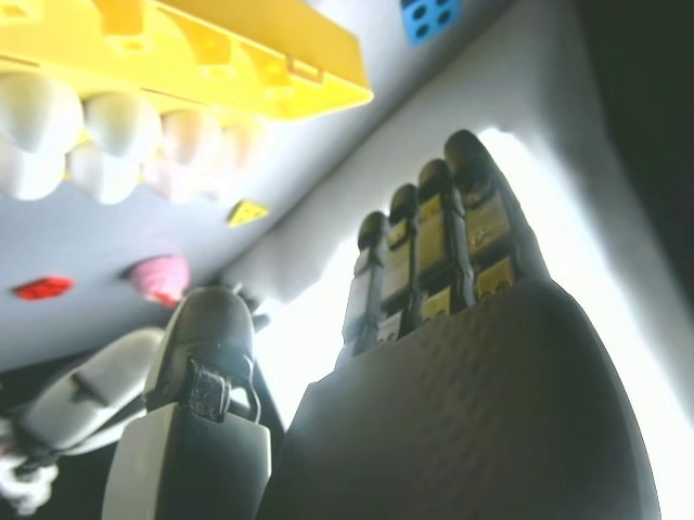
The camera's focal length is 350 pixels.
Question: Say the depth of point (141,222). Give it in inches. No need to be exact. Tell me briefly.
Answer: Close to 14 inches.

Question: Quick one: depth of point (158,79) (inches)? No need to be exact. Tell me briefly.
Answer: I'd say 8 inches.

Question: How far are point (137,28) and point (671,436) from each other (inches)? No need to be exact. Tell me briefly.
Answer: ~18 inches

Question: Estimate, in the real 3D scene, the distance from point (170,310) to point (141,222). Give it in inches. No need to be exact. Tell me briefly.
Answer: Just about 14 inches.

